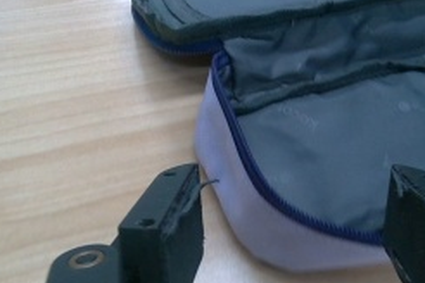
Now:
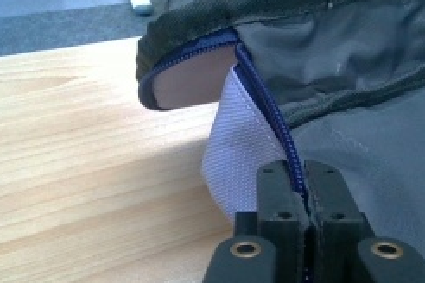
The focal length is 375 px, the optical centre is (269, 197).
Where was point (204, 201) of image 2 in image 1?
hidden
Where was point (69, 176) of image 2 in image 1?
[83, 94]
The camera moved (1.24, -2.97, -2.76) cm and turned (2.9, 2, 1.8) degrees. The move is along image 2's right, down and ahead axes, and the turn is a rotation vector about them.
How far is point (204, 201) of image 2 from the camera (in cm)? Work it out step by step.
In image 1: hidden, so can't triangulate
Depth by eye: about 23.4 cm
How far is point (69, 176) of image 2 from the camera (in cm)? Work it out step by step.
In image 1: (83, 94)
Lens distortion: small
Without the rotation = (83, 94) rotated by (-2.9, -2, -1.8) degrees = (66, 119)
Shift in y = 119 - 176 = -57 px
Pixels from centre = 119 - 197 = -78 px
Depth = (focal length * move down - pixels from centre * move ahead) / shift = (375 * (-2.97) - (-78) * (-2.76)) / (-57) = (-1113.75 - 215.28) / (-57) = -1329.03 / (-57) = 23.3 cm
